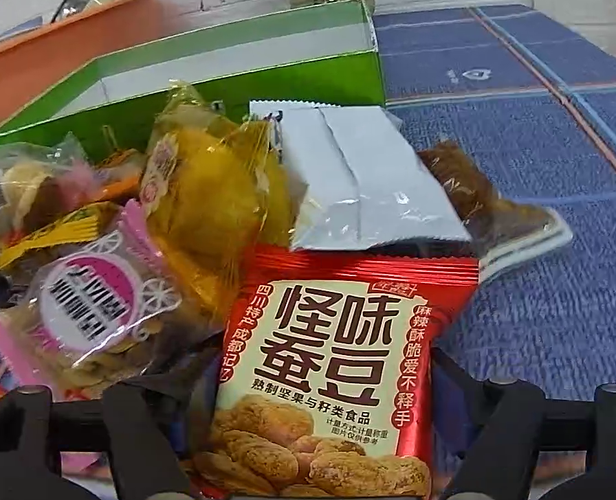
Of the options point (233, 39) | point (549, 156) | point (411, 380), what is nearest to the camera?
point (411, 380)

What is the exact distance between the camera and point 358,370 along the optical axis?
0.399 feet

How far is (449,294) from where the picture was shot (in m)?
0.140

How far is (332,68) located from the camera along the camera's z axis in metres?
0.262

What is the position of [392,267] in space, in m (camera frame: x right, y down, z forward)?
(0.024, 0.005, 0.147)

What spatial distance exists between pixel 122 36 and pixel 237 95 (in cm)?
39.3

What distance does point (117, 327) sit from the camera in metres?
0.168

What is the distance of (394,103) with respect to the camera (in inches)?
14.72

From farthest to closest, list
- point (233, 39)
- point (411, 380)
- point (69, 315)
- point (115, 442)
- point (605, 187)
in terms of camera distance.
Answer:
point (233, 39), point (605, 187), point (69, 315), point (411, 380), point (115, 442)

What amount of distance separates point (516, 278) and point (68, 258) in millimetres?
178

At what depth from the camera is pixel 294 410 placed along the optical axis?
4.58 inches

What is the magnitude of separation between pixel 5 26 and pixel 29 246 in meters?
0.801

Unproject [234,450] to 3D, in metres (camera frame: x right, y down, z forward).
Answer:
(-0.017, 0.046, 0.111)

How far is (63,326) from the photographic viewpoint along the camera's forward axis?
0.170 m

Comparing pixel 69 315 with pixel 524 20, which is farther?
pixel 524 20

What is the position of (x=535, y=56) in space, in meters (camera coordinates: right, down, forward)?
(0.212, -0.179, 0.418)

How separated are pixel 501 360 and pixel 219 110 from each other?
0.658 ft

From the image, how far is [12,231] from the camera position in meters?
0.215

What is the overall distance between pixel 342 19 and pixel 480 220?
301mm

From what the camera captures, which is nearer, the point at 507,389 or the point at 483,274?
the point at 507,389

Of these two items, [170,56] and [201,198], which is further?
[170,56]

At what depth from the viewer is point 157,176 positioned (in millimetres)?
199

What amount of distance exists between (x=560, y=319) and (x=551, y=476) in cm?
7.1
